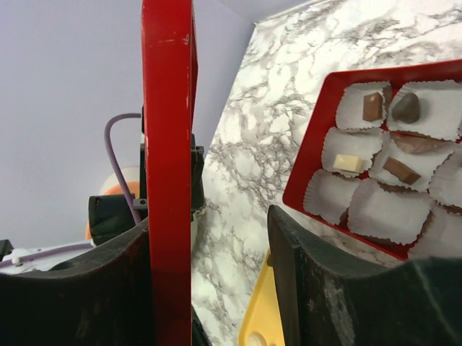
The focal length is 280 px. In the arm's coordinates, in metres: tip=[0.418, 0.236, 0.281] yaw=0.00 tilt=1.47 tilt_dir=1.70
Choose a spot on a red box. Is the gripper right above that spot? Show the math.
Red box: at (307, 165)
Spot straight below the gripper: (430, 270)
Gap right in the picture ~ -0.100 m
Gap up in the picture ~ 0.165 m
Picture right, in the arm's axes = (cos(yaw), sin(yaw)) = (cos(0.00), sin(0.00)) = (1.000, 0.000)
Picture up, in the arm's axes = (-sin(yaw), cos(yaw)) = (0.000, 1.000)
Move = gap right * picture right + gap up * picture up = -0.100 * (1.000, 0.000) + 0.165 * (0.000, 1.000) = (-0.100, 0.165) m
New position = tip + move = (0.418, 0.236) + (-0.100, 0.165) = (0.318, 0.401) m
Distance to move = sqrt((-0.100)**2 + 0.165**2) = 0.193 m
Lined up (within 0.02 m)? 0.193 >= 0.02, so no
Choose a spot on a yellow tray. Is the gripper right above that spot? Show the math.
Yellow tray: at (262, 326)
Spot straight below the gripper: (430, 270)
Gap right in the picture ~ -0.273 m
Gap up in the picture ~ -0.036 m
Picture right, in the arm's axes = (cos(yaw), sin(yaw)) = (cos(0.00), sin(0.00)) = (1.000, 0.000)
Picture up, in the arm's axes = (-sin(yaw), cos(yaw)) = (0.000, 1.000)
Move = gap right * picture right + gap up * picture up = -0.273 * (1.000, 0.000) + (-0.036) * (0.000, 1.000) = (-0.273, -0.036) m
New position = tip + move = (0.418, 0.236) + (-0.273, -0.036) = (0.145, 0.200) m
Distance to move = sqrt((-0.273)**2 + (-0.036)**2) = 0.275 m
Lined up (within 0.02 m)? 0.275 >= 0.02, so no
